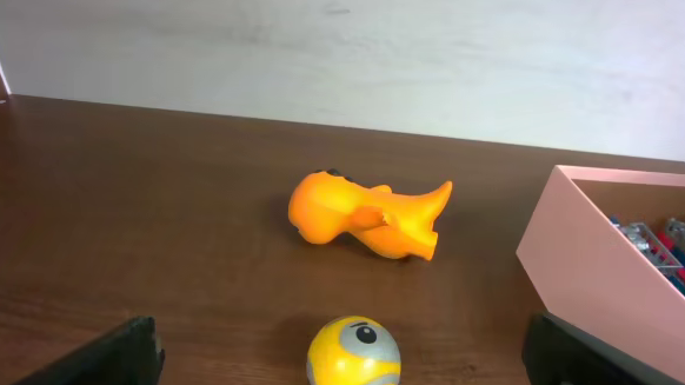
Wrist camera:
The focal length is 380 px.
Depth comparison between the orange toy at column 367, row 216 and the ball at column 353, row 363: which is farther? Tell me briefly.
The orange toy is farther.
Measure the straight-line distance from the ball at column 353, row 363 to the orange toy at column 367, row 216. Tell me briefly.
~13.5 cm
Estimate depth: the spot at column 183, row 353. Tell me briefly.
It's roughly 26.1 cm from the lens.
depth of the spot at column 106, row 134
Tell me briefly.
53.0 cm, roughly.
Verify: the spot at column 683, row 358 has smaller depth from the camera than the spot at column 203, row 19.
yep
